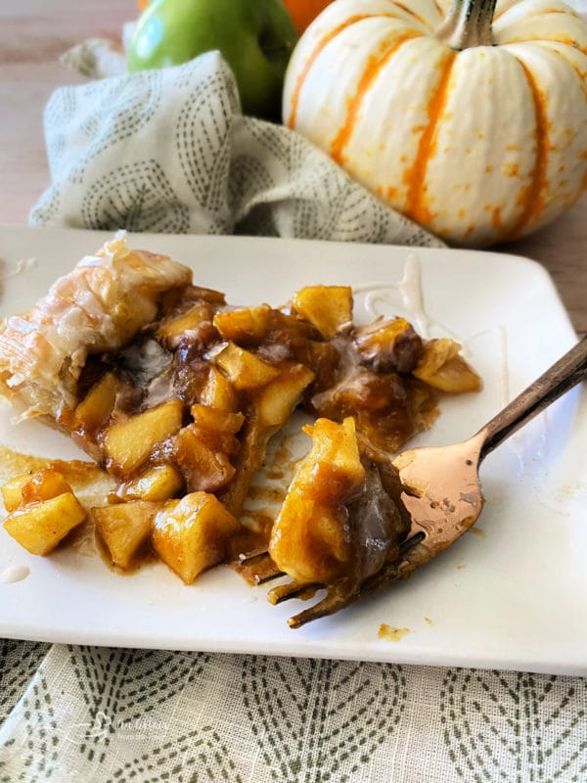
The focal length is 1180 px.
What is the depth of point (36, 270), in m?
0.438
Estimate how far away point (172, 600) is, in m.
0.344
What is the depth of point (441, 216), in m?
0.457
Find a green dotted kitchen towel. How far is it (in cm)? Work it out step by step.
Position in the image: (198, 163)
Endpoints: (45, 128), (438, 243)
Span in pixels = √((438 − 45)² + (243 − 128)²) = 409 px
Real span ≈ 16.0 cm
Depth = focal length × real span ÷ span in pixels = 1180 × 16.0 ÷ 409 = 46.2 cm
